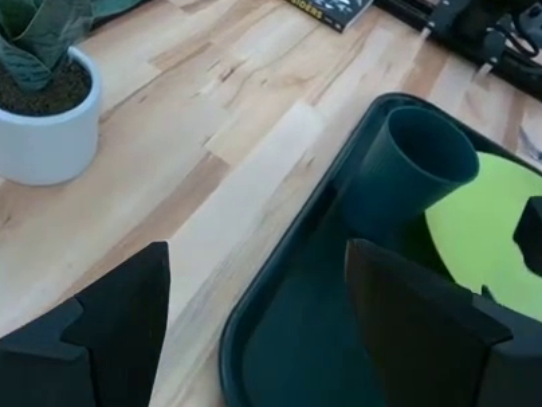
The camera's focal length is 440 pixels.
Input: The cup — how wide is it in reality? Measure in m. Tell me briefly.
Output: The cup: about 0.071 meters.
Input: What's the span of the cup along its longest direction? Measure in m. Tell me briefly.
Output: About 0.116 meters.
